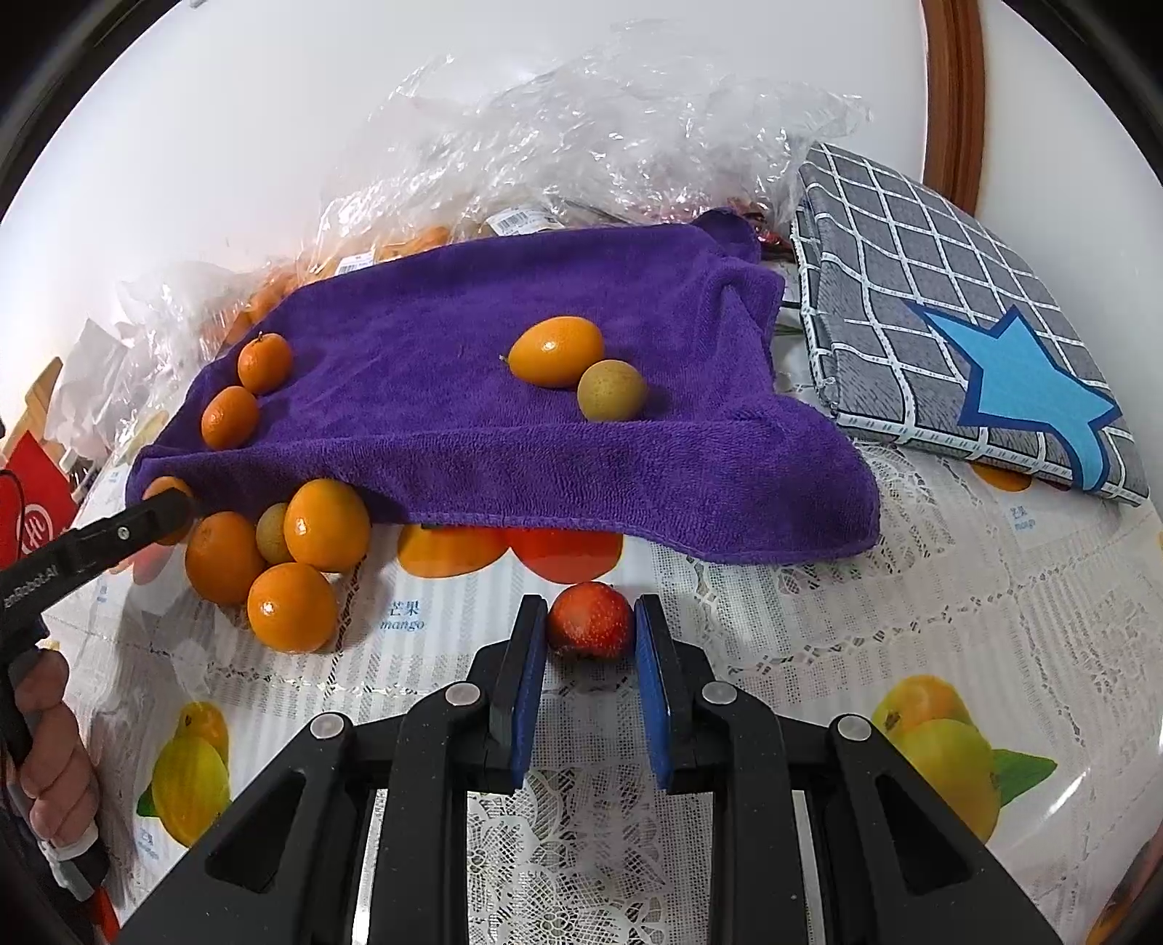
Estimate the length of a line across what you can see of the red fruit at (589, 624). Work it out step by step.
Physical size ≈ 2.0 cm
Edges: (588, 658), (592, 581)
Size in the image = √((592 − 588)² + (658 − 581)²) = 77 px
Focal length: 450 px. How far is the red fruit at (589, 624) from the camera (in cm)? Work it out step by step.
Depth = focal length × physical size ÷ size in the image = 450 × 2.0 ÷ 77 = 11.7 cm
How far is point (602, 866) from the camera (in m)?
0.082
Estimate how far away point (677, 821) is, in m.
0.089
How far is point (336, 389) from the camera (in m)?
0.226
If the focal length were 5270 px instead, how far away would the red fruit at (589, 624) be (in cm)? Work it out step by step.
Depth = focal length × physical size ÷ size in the image = 5270 × 2.0 ÷ 77 = 136.9 cm
